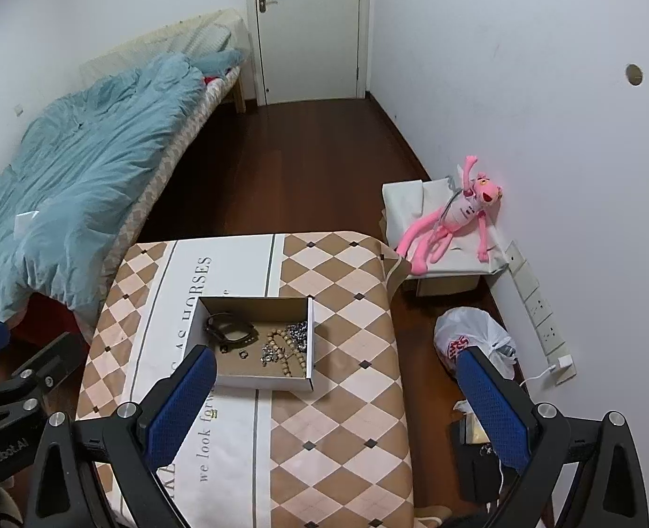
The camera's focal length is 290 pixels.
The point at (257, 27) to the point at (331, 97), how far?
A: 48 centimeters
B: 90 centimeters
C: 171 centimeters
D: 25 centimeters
B

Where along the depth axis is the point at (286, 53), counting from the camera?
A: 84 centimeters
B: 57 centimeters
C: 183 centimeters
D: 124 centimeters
C

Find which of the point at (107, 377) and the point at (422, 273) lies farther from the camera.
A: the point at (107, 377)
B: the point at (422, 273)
B

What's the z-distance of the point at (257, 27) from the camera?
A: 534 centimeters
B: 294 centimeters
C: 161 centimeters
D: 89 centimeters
C

